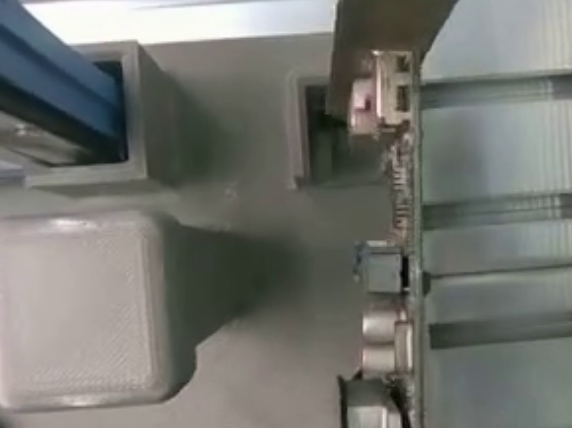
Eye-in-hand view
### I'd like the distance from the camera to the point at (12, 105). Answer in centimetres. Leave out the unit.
15.7

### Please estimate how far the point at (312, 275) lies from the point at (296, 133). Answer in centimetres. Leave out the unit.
5.8

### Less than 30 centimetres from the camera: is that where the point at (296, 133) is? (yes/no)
yes

